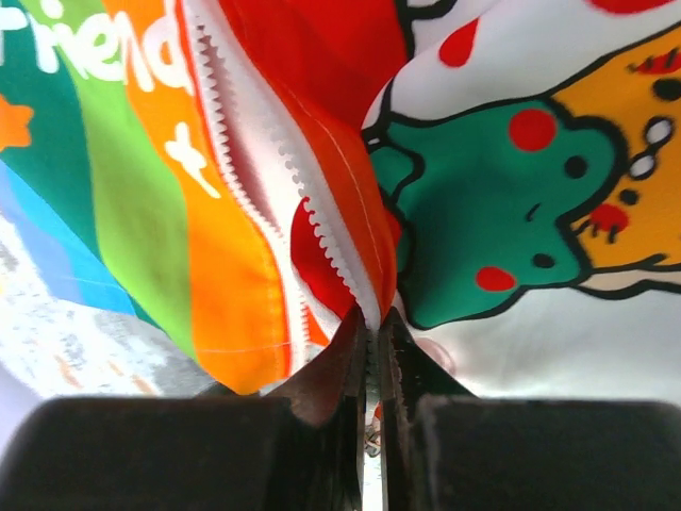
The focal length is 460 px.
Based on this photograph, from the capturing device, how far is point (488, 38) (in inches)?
3.96

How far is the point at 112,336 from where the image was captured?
0.385 m

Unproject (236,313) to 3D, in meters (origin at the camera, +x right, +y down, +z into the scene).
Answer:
(-0.047, 0.027, 0.215)

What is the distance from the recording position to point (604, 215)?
0.110 m

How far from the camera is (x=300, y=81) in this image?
13.4cm

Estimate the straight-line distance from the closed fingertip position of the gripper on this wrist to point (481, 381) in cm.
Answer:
4.6

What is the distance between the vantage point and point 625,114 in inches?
3.79

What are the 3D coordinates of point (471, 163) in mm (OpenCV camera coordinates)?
(35, -25, 121)

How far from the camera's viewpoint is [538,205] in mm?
118

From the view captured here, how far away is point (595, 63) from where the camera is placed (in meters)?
0.094

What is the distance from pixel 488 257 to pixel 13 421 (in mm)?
930

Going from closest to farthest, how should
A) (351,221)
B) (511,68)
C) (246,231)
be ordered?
(511,68) → (351,221) → (246,231)

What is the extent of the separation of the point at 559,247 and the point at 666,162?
0.109ft

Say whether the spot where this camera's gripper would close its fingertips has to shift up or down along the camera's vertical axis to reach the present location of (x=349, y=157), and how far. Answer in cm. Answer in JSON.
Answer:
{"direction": "up", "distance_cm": 4.7}

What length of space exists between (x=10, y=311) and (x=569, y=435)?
24.63 inches

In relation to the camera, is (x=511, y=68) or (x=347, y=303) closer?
(x=511, y=68)

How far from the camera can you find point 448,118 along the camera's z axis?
11.7 centimetres

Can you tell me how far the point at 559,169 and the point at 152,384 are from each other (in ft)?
1.258

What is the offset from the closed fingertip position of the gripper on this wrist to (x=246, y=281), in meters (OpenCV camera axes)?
(-0.053, -0.008, 0.064)

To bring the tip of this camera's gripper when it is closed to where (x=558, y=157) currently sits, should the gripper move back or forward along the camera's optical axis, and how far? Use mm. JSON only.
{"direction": "back", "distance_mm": 40}

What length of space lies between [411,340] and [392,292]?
2.6 centimetres

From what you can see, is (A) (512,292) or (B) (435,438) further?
(A) (512,292)

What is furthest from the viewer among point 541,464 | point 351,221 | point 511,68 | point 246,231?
point 246,231

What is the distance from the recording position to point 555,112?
0.341ft

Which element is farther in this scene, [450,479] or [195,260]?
[195,260]

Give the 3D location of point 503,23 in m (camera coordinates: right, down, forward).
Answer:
(0.035, -0.050, 0.096)

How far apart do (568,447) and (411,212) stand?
4.31 inches
